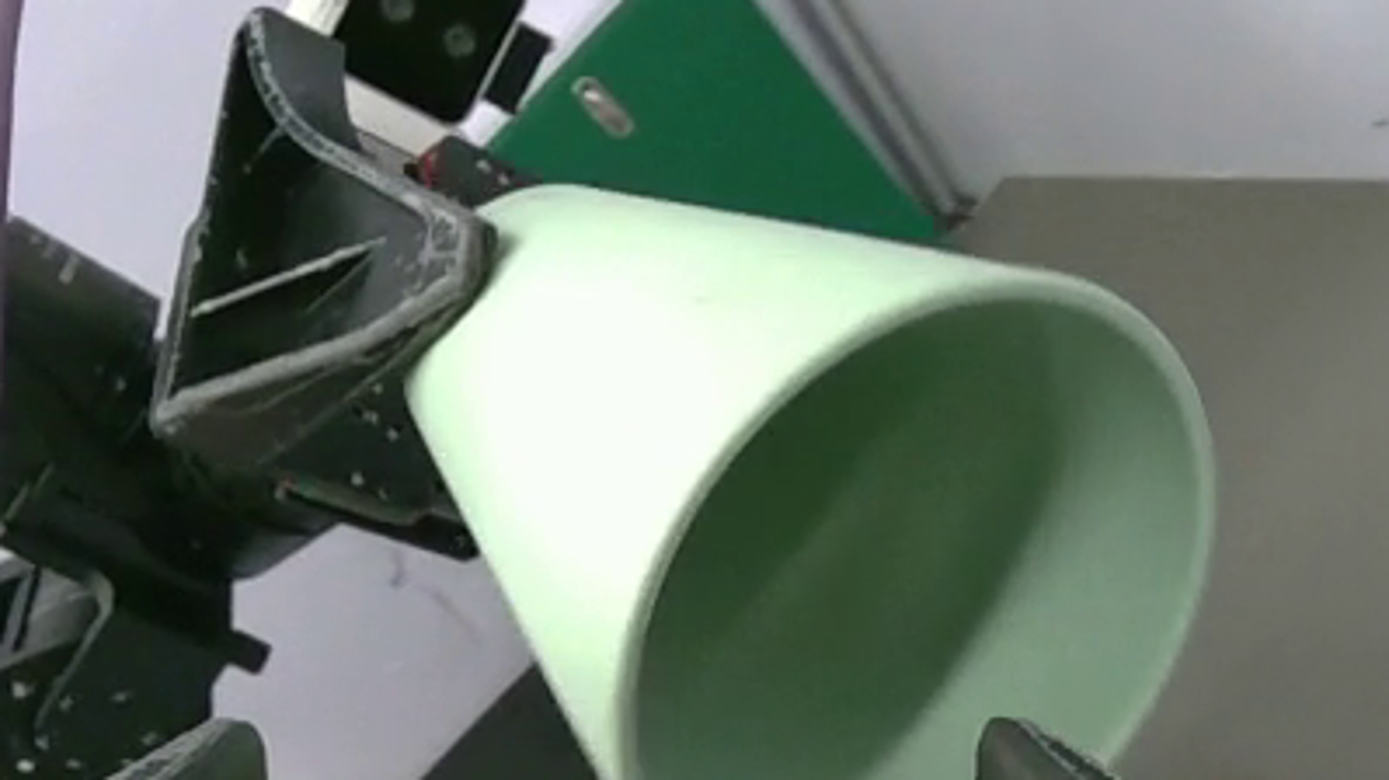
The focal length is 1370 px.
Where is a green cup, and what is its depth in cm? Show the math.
Pixel: (819, 499)
Endpoints: (408, 392), (1151, 701)
Size in pixels = √((1151 − 408)² + (701 − 392)²) = 805 px
Physical size ≈ 12.5 cm
Distance = focal length × physical size ÷ size in pixels = 1370 × 12.5 ÷ 805 = 21.3 cm
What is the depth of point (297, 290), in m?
0.25
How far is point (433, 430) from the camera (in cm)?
21.9
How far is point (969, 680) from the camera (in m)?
0.20
